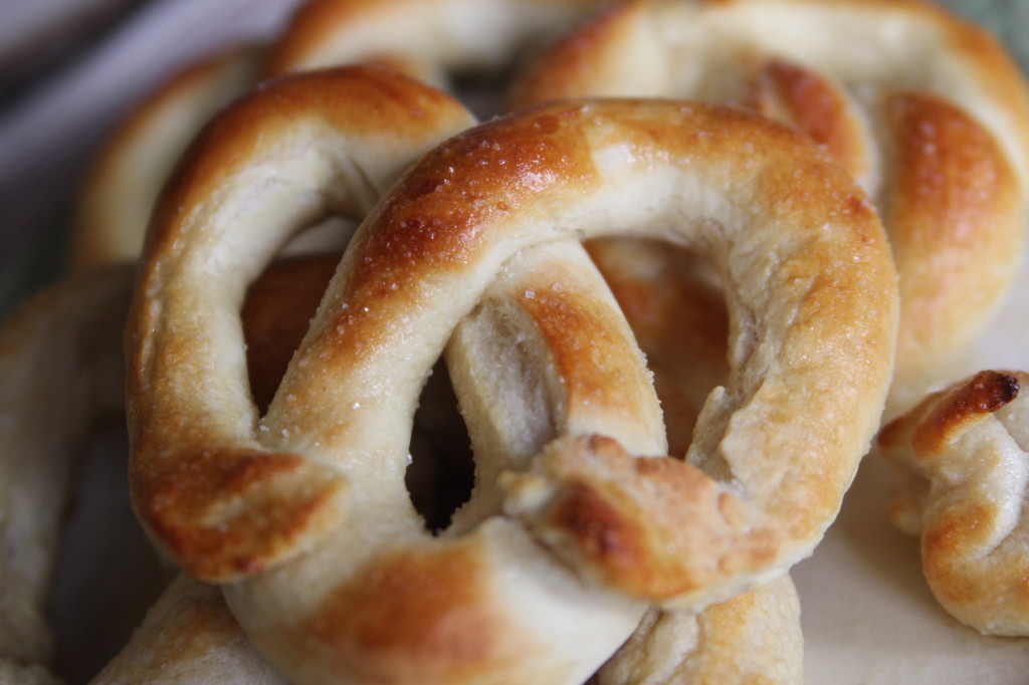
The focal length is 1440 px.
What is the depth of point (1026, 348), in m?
0.238
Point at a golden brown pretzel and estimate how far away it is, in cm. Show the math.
Location: (413, 313)
Edges: (135, 468), (891, 267)
Span in the image = sqrt((891 - 135)^2 + (468 - 267)^2) = 782 px
True span ≈ 10.2 cm
Distance = focal length * true span / span in the image = 1440 * 10.2 / 782 = 18.8 cm
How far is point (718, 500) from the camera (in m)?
0.170
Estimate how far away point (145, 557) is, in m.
0.231
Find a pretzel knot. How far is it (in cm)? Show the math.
Location: (520, 419)
Edges: (134, 439), (895, 310)
Span in the image = sqrt((895 - 134)^2 + (439 - 310)^2) = 772 px
True span ≈ 9.8 cm
Distance = focal length * true span / span in the image = 1440 * 9.8 / 772 = 18.3 cm
